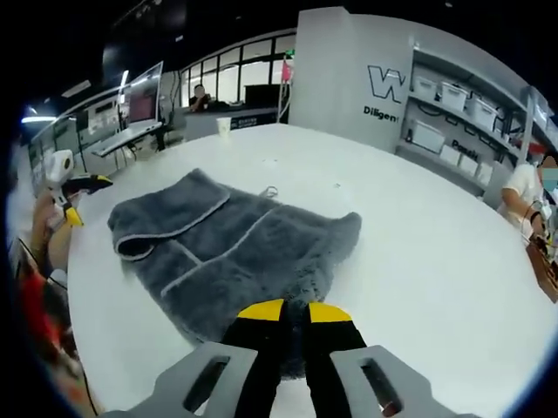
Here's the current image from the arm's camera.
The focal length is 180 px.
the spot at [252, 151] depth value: 22.9 in
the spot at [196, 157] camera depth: 21.3 in
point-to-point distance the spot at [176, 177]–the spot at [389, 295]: 20.6 in
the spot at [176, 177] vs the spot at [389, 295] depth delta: 8.7 in
